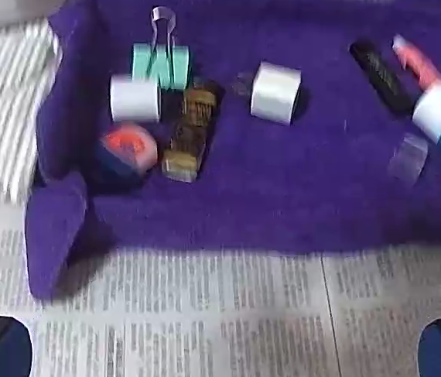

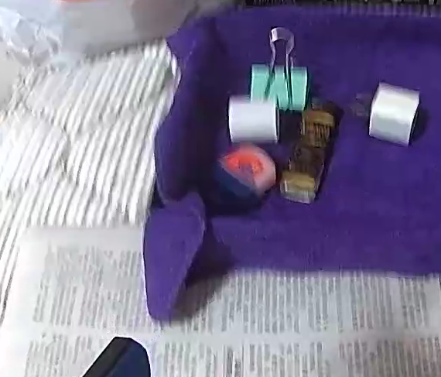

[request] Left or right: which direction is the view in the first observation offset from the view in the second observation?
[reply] right
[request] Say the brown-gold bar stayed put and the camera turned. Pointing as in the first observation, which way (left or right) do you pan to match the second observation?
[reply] left
